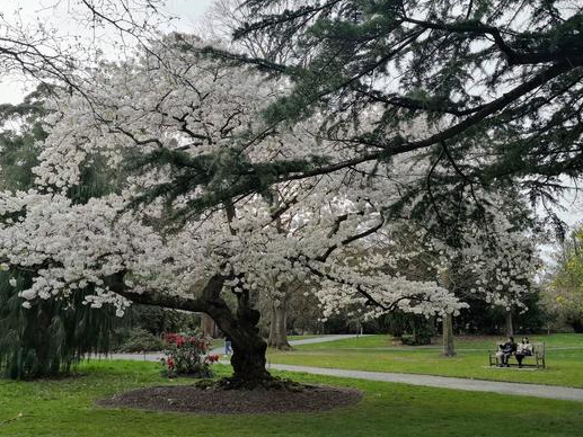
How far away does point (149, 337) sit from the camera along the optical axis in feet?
95.1

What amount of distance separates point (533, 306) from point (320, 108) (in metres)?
35.7

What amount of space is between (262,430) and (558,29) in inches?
242

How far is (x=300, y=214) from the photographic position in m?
12.7

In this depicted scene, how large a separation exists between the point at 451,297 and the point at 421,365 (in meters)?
8.35

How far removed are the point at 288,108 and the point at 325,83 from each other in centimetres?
39

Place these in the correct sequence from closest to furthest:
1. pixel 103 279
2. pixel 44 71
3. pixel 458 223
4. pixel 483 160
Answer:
pixel 44 71
pixel 458 223
pixel 483 160
pixel 103 279

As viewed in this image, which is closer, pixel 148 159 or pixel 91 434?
pixel 148 159

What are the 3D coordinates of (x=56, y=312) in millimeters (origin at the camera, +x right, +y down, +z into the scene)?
(-6203, 2491, 15329)

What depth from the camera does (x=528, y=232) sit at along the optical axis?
789 cm

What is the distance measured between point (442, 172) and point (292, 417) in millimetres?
4515

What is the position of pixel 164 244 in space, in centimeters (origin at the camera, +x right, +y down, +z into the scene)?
(-245, 51, 1112)

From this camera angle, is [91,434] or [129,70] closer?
[91,434]

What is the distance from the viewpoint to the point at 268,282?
1144 cm

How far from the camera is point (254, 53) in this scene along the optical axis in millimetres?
6999

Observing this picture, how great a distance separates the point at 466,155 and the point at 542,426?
4056 mm

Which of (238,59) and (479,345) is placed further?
(479,345)

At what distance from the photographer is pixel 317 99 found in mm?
4931

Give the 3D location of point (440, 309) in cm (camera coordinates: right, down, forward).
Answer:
(306, 187, 1181)

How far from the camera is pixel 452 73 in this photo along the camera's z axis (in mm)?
5354

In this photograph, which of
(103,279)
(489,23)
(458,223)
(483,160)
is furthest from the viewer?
(103,279)

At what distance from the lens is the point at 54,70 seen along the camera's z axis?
4.45 m

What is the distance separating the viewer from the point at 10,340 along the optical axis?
14.6 meters
